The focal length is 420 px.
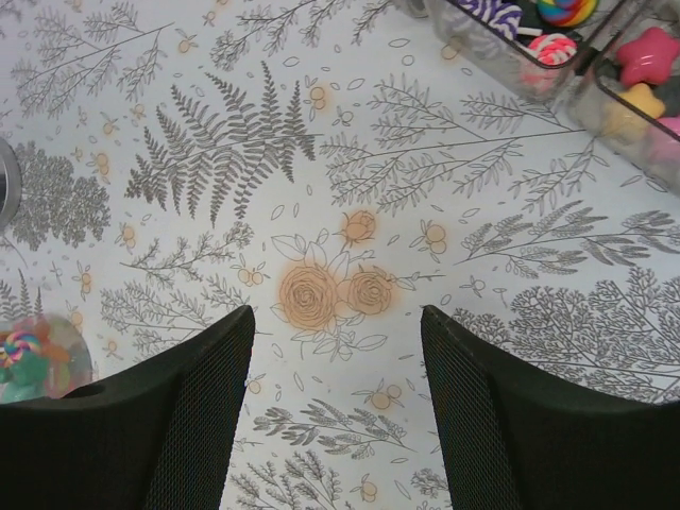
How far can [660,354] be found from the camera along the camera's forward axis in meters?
0.201

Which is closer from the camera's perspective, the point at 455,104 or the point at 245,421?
the point at 455,104

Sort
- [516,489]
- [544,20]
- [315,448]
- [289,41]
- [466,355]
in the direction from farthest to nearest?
[315,448], [289,41], [544,20], [466,355], [516,489]

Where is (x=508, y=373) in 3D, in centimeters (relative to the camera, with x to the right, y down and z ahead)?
(3.4, 2.3, 8.5)

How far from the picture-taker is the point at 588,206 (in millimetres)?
205

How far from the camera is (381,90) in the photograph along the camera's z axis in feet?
0.773

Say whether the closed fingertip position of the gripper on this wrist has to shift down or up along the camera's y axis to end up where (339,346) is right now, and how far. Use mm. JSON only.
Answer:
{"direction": "down", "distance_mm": 35}

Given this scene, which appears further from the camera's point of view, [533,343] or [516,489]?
[533,343]

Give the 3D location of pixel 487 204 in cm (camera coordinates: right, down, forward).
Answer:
(7.8, -2.9, 22.2)

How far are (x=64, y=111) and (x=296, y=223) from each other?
0.221 metres

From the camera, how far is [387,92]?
23.5 cm

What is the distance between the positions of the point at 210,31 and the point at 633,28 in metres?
0.238

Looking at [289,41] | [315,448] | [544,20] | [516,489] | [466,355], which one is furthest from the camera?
[315,448]

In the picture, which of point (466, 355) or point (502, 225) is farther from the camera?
point (502, 225)

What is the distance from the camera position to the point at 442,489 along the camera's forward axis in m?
0.246

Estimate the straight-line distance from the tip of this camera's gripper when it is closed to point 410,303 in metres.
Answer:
0.102

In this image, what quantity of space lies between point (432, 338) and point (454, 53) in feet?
0.542

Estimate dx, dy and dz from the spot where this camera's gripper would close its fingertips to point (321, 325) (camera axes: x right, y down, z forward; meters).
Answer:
(-0.011, 0.022, 0.114)

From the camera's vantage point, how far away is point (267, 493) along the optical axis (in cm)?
29.1

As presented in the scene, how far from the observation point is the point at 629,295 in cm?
20.3

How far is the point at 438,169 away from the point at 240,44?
0.494 feet

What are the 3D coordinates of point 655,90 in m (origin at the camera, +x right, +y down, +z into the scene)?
(0.143, -0.077, 0.187)

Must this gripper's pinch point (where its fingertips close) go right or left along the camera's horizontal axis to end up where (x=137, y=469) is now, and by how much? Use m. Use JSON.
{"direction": "left", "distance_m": 0.031}

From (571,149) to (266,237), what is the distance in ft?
0.590

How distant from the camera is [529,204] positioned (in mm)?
215

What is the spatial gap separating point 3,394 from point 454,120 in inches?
13.66

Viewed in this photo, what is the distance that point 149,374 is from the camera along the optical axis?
0.084 metres
